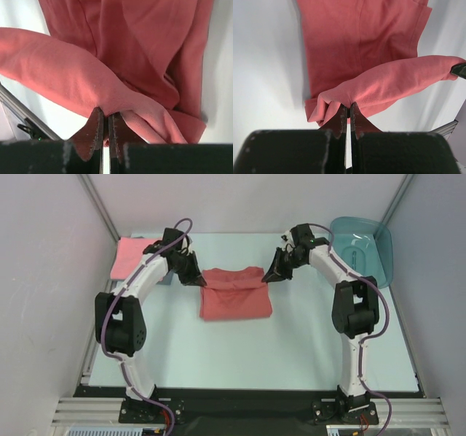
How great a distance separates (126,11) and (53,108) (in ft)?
1.238

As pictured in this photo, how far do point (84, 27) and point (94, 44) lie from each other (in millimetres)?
26

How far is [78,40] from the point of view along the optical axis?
0.327 metres

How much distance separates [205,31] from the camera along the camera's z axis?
7.96 inches

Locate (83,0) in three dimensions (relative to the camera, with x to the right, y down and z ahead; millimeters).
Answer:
(-38, -100, 270)

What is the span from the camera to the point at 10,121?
92.1 cm

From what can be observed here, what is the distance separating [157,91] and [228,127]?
82 mm

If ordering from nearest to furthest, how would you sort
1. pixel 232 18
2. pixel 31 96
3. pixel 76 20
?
pixel 232 18 < pixel 76 20 < pixel 31 96

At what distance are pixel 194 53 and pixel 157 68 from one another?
3.9cm

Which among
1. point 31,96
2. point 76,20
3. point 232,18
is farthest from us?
point 31,96

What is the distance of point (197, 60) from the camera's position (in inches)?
8.79

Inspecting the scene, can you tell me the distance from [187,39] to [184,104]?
7.9 centimetres

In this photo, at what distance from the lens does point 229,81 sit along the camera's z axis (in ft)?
0.749

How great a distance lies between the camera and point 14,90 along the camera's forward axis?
70.9 cm

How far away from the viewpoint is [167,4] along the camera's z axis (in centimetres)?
19.8

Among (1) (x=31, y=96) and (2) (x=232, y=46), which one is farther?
(1) (x=31, y=96)

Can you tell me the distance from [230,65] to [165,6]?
8.0 centimetres

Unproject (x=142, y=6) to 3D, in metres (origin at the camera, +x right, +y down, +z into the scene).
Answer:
(0.023, -0.074, 0.216)

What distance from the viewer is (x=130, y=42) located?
0.258 meters

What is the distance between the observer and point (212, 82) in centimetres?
24.2

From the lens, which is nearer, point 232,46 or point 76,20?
point 232,46

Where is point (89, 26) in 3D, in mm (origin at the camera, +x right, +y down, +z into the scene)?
(-36, -78, 301)
